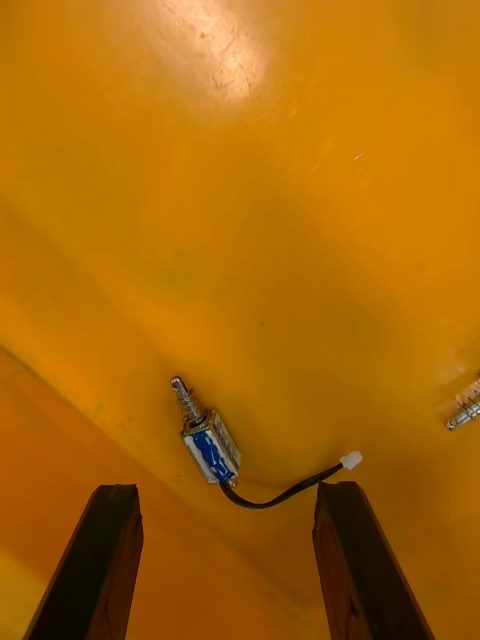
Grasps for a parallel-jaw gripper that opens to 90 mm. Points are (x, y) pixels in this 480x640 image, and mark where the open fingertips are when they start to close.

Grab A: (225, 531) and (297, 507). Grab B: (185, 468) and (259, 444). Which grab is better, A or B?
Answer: B

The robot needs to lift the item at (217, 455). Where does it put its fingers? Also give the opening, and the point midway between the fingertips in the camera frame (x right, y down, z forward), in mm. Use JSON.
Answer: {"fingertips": [[178, 460], [255, 432]], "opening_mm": 40, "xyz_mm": [-7, 62, 179]}

